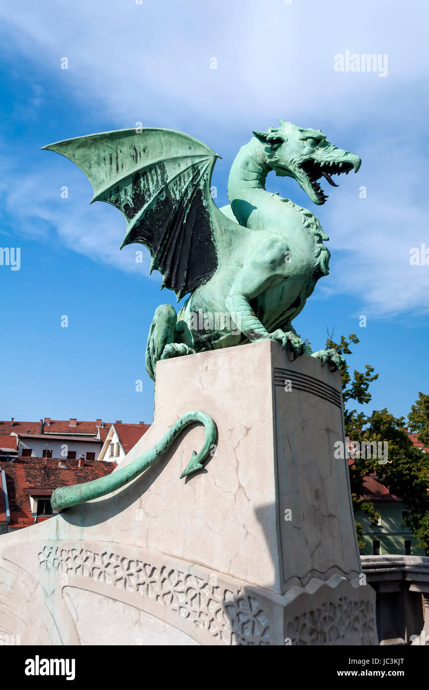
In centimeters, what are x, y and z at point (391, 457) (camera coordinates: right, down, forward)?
(583, 371, 1864)

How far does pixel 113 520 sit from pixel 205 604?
3.99 ft

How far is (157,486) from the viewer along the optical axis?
4.61 meters

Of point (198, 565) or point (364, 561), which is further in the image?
point (364, 561)

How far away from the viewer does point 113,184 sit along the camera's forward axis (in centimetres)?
536

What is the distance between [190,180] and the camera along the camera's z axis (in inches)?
214

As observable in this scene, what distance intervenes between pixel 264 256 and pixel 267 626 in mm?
2869

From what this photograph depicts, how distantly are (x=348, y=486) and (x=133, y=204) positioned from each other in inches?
129

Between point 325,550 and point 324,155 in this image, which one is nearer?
point 325,550

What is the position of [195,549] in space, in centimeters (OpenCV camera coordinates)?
(-14, 151, 418)

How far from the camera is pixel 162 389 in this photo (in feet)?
16.5

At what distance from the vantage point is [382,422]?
741 inches

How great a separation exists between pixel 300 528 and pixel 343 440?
1173 millimetres

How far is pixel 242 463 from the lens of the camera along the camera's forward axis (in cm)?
414

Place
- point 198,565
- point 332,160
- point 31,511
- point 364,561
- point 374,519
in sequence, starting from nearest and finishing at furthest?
point 198,565, point 332,160, point 364,561, point 374,519, point 31,511

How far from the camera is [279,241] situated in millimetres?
4977

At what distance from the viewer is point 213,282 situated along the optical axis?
5336mm

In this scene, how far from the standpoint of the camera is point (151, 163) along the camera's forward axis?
17.8 ft

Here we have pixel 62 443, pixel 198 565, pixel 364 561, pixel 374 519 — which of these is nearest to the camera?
pixel 198 565

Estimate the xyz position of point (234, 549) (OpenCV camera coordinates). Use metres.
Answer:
(0.14, 1.43, 3.96)

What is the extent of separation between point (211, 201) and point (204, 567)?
324cm

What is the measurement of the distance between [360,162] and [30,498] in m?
20.3
